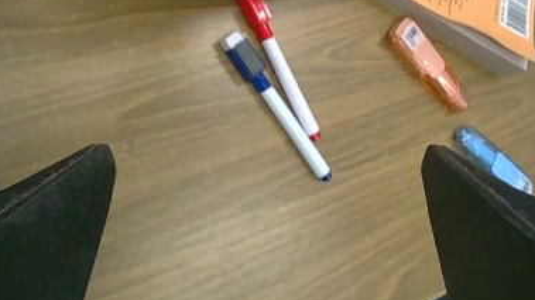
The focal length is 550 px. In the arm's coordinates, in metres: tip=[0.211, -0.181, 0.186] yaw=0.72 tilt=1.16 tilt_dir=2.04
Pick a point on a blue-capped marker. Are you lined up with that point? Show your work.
Blue-capped marker: at (240, 51)
Where the gripper would land if lowered straight down: (115, 184)
Offset right in the image ~ 0.064 m
Offset up in the image ~ 0.079 m
Image right, in the arm's axes = (cos(yaw), sin(yaw)) = (cos(0.72), sin(0.72)) = (0.752, 0.659)
Image up, in the arm's axes = (-sin(yaw), cos(yaw)) = (-0.659, 0.752)
Move = offset right * image right + offset up * image up = 0.064 * (0.752, 0.659) + 0.079 * (-0.659, 0.752) = (-0.004, 0.102) m
Target = tip + move = (0.211, -0.181) + (-0.004, 0.102) = (0.207, -0.079) m
Length of the move = sqrt((-0.004)**2 + 0.102**2) = 0.102 m
Lined up (within 0.02 m)? 0.102 >= 0.02, so no
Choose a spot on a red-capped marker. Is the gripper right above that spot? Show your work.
Red-capped marker: at (256, 13)
Where the gripper would land if lowered straight down: (115, 184)
Offset right in the image ~ 0.075 m
Offset up in the image ~ 0.105 m
Image right, in the arm's axes = (cos(yaw), sin(yaw)) = (cos(0.72), sin(0.72)) = (0.752, 0.659)
Image up, in the arm's axes = (-sin(yaw), cos(yaw)) = (-0.659, 0.752)
Move = offset right * image right + offset up * image up = 0.075 * (0.752, 0.659) + 0.105 * (-0.659, 0.752) = (-0.013, 0.128) m
Target = tip + move = (0.211, -0.181) + (-0.013, 0.128) = (0.198, -0.053) m
Length of the move = sqrt((-0.013)**2 + 0.128**2) = 0.129 m
Lined up (within 0.02 m)? 0.129 >= 0.02, so no
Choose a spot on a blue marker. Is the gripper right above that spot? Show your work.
Blue marker: at (476, 145)
Where the gripper would land if lowered straight down: (115, 184)
Offset right in the image ~ 0.263 m
Offset up in the image ~ 0.034 m
Image right, in the arm's axes = (cos(yaw), sin(yaw)) = (cos(0.72), sin(0.72)) = (0.752, 0.659)
Image up, in the arm's axes = (-sin(yaw), cos(yaw)) = (-0.659, 0.752)
Move = offset right * image right + offset up * image up = 0.263 * (0.752, 0.659) + 0.034 * (-0.659, 0.752) = (0.175, 0.199) m
Target = tip + move = (0.211, -0.181) + (0.175, 0.199) = (0.386, 0.018) m
Length of the move = sqrt(0.175**2 + 0.199**2) = 0.265 m
Lined up (within 0.02 m)? 0.265 >= 0.02, so no
